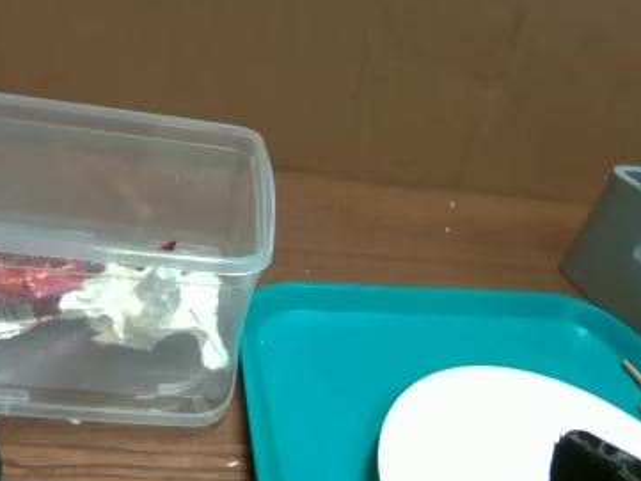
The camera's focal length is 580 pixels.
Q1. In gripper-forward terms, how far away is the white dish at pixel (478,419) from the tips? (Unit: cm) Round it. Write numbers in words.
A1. Eighteen centimetres

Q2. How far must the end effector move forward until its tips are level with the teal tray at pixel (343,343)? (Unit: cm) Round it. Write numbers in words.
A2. Twenty-five centimetres

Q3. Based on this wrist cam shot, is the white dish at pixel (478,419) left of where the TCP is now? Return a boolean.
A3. False

